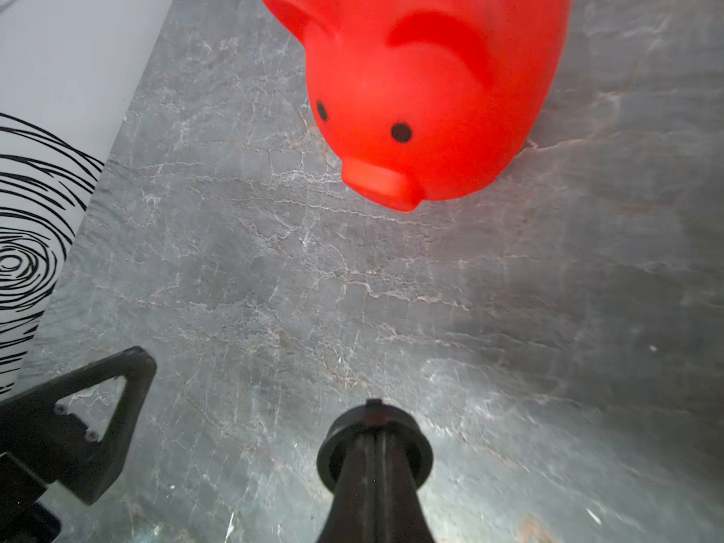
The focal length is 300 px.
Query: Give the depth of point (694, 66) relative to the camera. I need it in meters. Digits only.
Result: 0.136
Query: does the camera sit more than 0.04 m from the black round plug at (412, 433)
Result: yep
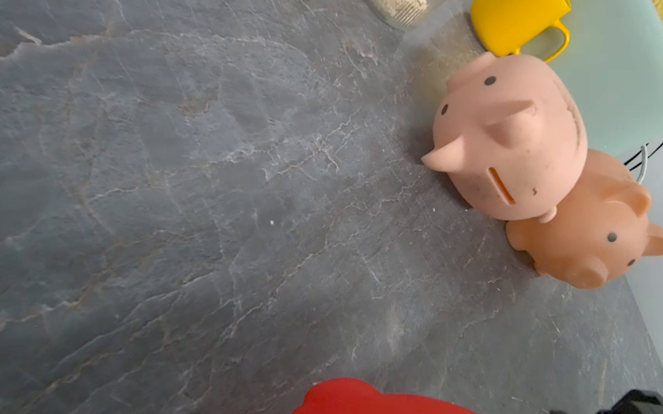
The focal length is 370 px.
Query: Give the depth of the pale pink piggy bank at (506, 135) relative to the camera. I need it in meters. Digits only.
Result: 0.220
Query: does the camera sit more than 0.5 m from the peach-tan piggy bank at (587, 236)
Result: nope
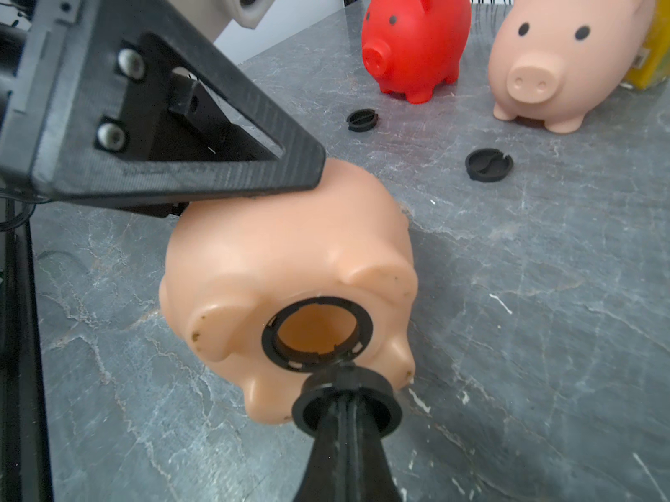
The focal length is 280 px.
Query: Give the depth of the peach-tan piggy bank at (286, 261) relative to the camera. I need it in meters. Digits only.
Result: 0.093
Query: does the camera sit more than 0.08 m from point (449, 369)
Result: yep
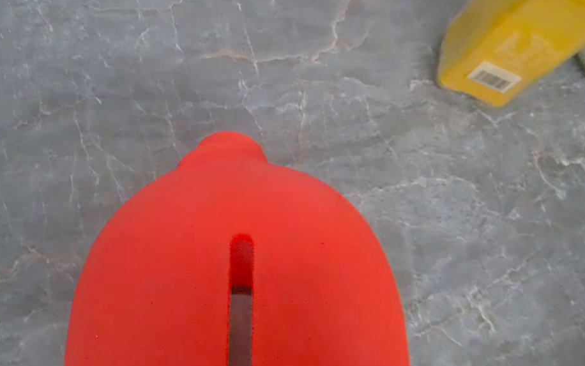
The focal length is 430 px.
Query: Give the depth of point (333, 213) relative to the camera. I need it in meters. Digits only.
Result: 0.113
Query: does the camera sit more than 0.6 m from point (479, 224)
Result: nope
